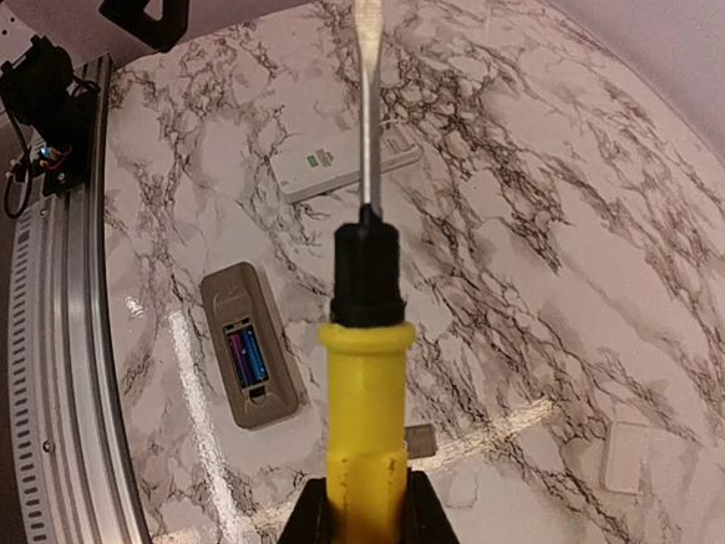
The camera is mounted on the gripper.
The 3D distance between the surface at 431,389 and the surface at 165,140 comes to 15.6 inches.
Seen from the camera, the surface at 548,454 lies at a depth of 10.8 inches.
Of the two, the surface at 672,64 and the surface at 569,315, the one nearest the camera is the surface at 569,315.
The estimated depth of the surface at 165,140 from the camera is 17.7 inches.
